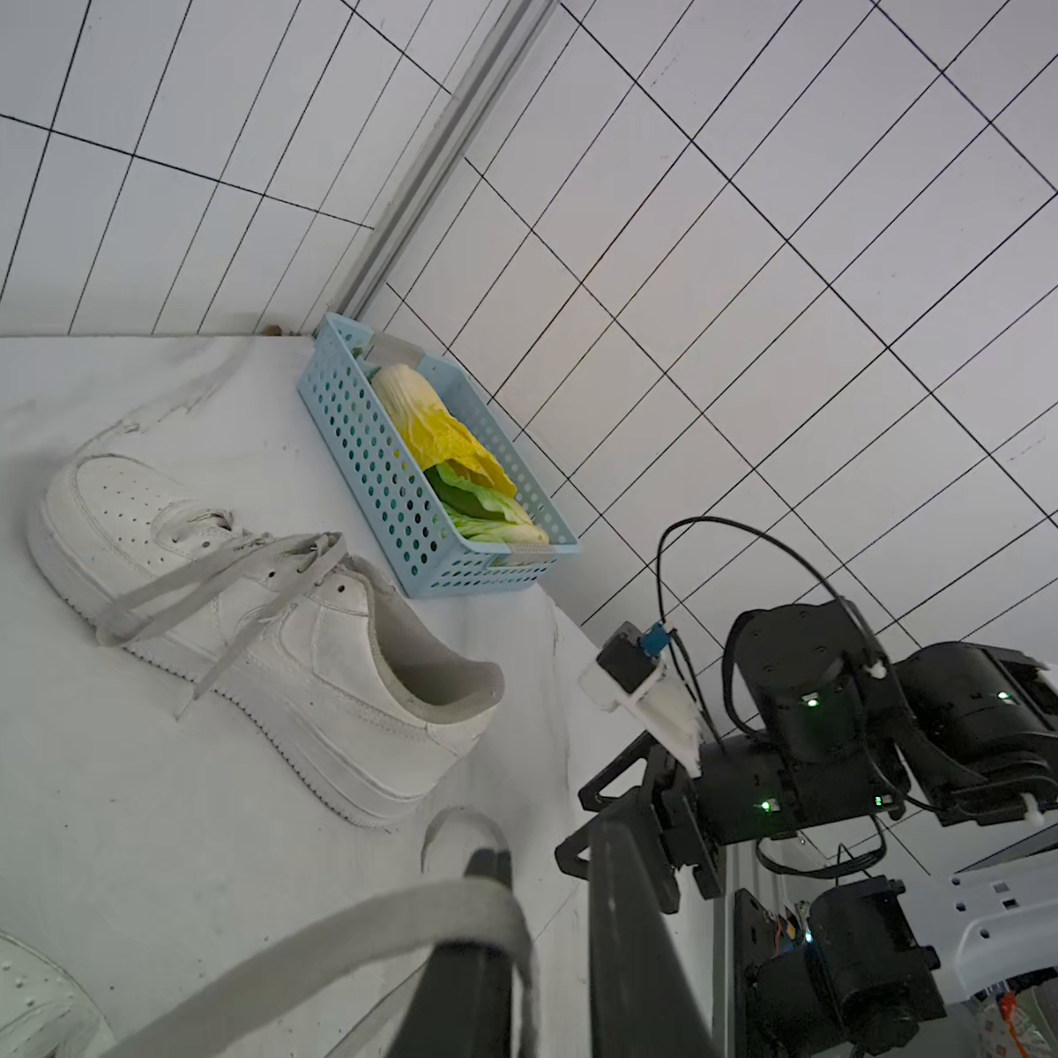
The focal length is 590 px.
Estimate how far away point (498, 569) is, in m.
0.562
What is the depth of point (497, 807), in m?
0.447
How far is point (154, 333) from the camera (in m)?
0.534
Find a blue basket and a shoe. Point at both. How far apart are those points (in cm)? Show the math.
Blue basket: at (437, 563), depth ≈ 49.1 cm
Shoe: at (272, 619), depth ≈ 30.9 cm
Offset across the image ≈ 6.5 cm
Depth offset = 49.1 - 30.9 = 18.2 cm
Straight-line distance = √(offset across the image² + depth offset²) = √(6.5² + 18.2²) = 19.3 cm
